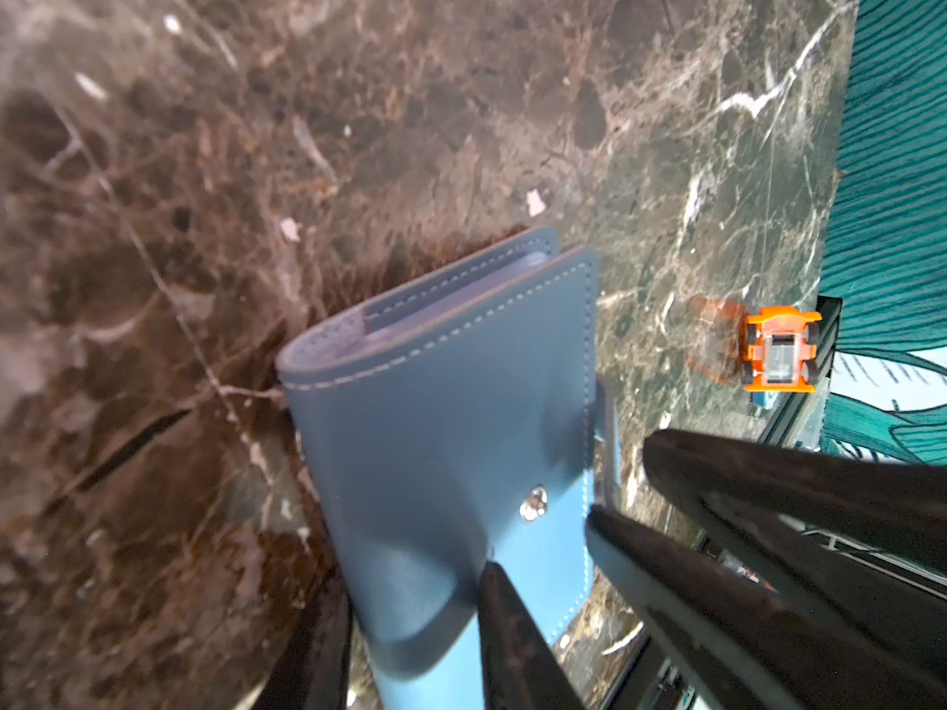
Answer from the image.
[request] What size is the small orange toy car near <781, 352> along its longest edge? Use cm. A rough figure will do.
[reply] 4 centimetres
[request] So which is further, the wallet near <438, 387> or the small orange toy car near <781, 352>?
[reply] the small orange toy car
